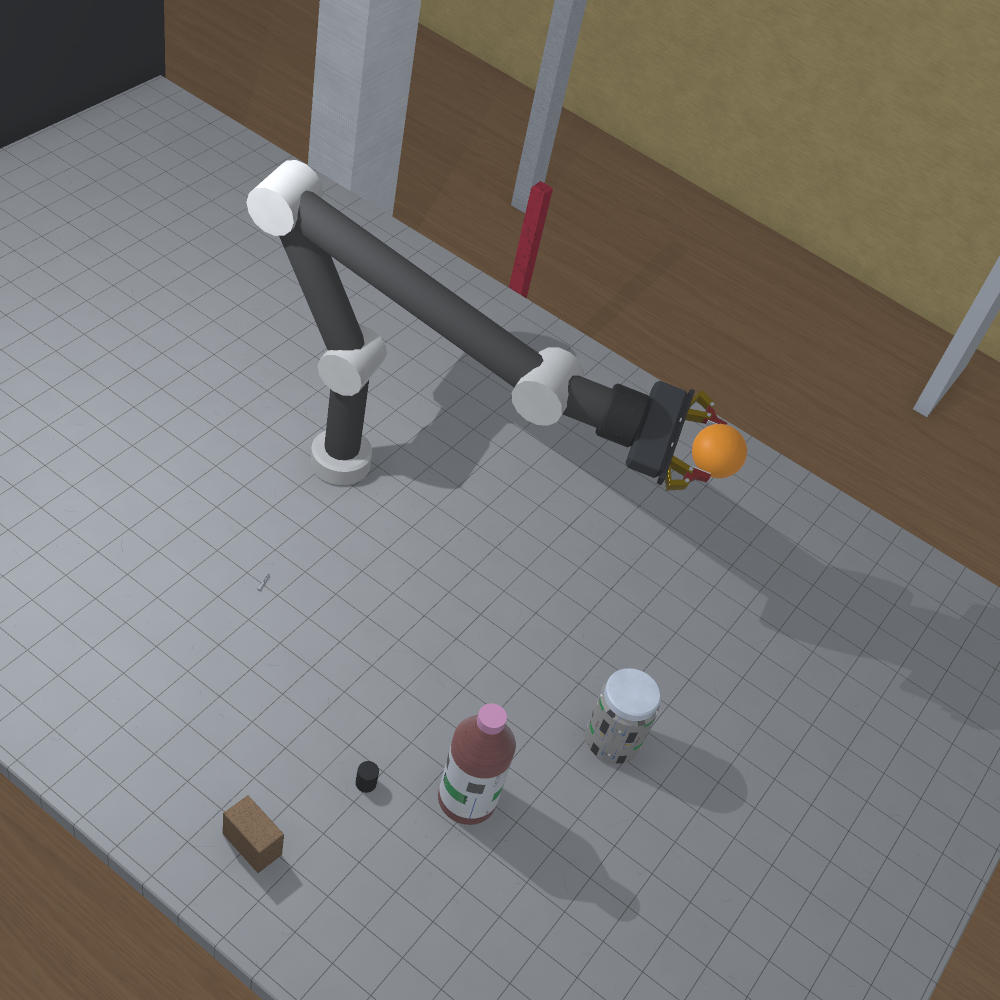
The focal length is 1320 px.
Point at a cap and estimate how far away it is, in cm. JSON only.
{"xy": [367, 776], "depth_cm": 148.1}
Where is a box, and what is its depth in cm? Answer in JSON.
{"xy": [253, 833], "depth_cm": 139.1}
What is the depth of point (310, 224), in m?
1.521
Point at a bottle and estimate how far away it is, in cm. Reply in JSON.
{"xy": [477, 766], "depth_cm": 140.3}
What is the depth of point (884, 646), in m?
1.773
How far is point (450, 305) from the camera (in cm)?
150.8
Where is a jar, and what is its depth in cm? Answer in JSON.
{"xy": [623, 715], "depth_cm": 150.5}
